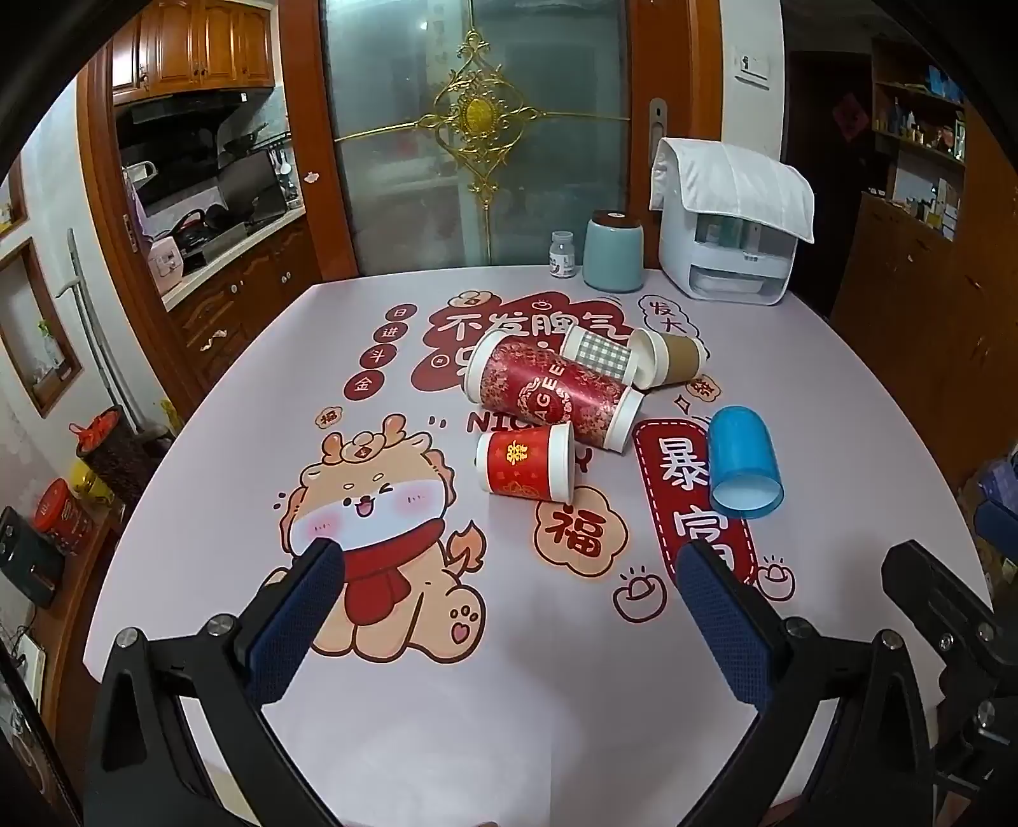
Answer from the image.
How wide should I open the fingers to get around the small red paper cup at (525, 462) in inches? ~3.2 inches.
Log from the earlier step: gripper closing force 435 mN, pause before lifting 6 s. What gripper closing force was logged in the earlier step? The logged gripper closing force was 435 mN.
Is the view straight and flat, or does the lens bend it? The wide-angle lens bends the view, so straight edges look curved, especially near the sides.
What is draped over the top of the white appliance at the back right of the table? It is a white cloth cover.
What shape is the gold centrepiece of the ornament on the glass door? An upright oval
